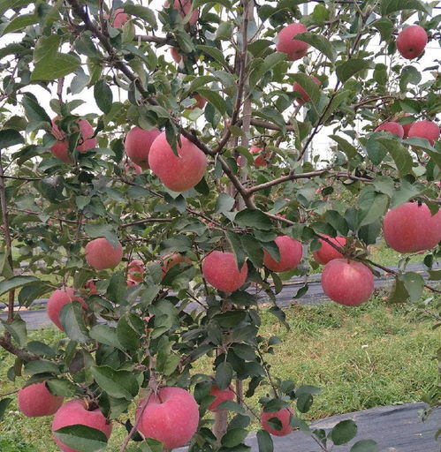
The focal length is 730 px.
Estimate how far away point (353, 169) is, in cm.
116.5
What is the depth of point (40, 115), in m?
1.188
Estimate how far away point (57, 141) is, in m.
1.219
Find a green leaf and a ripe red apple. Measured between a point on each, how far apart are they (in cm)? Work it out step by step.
Green leaf: pixel (56, 67), depth ≈ 98.1 cm
Ripe red apple: pixel (176, 165), depth ≈ 109.9 cm
Gap in the image plane ≈ 19.6 cm
Depth gap = 109.9 - 98.1 = 11.8 cm
Distance = sqrt(gap in the image plane^2 + depth gap^2) = sqrt(19.6^2 + 11.8^2) = 22.9 cm
